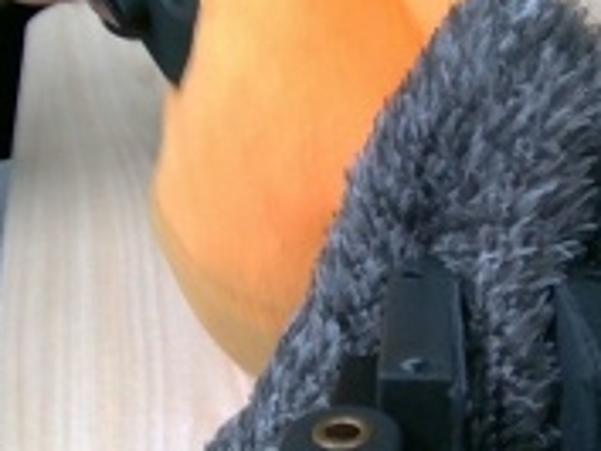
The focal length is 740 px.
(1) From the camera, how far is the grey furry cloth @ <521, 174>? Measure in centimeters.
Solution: About 9.2 centimetres.
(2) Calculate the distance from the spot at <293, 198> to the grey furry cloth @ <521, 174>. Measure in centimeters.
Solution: The distance is about 5.5 centimetres.
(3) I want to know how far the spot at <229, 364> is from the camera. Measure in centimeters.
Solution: Approximately 23.9 centimetres.
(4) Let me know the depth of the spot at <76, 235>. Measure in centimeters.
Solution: About 31.2 centimetres.
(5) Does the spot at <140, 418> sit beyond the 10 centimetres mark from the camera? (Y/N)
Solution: Y
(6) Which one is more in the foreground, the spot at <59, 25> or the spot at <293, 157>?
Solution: The spot at <293, 157>, I think.
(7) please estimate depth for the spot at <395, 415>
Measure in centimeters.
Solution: About 7.1 centimetres from the camera.
